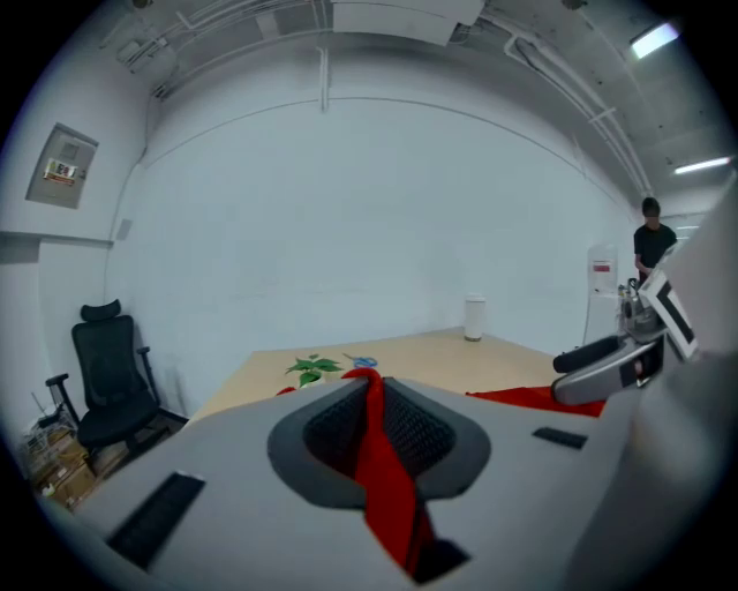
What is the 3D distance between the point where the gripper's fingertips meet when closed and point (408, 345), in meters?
0.588

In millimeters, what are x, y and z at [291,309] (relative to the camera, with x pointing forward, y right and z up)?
(782, -386, -74)

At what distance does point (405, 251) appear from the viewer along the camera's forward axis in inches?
31.96

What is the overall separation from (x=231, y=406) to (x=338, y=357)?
357 mm

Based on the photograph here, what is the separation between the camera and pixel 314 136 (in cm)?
71.8

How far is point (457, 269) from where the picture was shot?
0.844 meters

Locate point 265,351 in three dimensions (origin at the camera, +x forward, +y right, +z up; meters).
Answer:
(0.615, -0.426, -0.228)

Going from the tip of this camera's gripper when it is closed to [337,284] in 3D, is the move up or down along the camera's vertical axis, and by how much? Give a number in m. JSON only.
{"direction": "up", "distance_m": 0.100}

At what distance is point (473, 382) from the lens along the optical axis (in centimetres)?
37.3

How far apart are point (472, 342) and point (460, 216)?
25.24 inches

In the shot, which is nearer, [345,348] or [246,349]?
[345,348]

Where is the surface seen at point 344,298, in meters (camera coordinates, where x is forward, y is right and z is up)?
(0.801, -0.131, -0.018)

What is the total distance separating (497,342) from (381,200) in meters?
0.817

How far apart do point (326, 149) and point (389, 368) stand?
1.040 meters

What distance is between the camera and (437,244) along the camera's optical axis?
0.824 m

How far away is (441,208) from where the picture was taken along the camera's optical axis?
811 mm

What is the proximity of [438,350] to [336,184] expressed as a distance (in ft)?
2.840

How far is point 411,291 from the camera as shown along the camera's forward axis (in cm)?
82.9

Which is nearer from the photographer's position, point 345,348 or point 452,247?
point 345,348

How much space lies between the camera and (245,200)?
71.6 cm

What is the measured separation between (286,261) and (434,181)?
0.851 m

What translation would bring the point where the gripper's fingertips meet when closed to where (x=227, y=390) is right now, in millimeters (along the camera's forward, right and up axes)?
(229, -382, -196)

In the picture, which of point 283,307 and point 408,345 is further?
point 283,307

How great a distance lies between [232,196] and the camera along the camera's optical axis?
27.78 inches

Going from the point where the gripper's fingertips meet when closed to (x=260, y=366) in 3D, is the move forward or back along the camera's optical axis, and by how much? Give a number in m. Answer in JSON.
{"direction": "forward", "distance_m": 0.379}
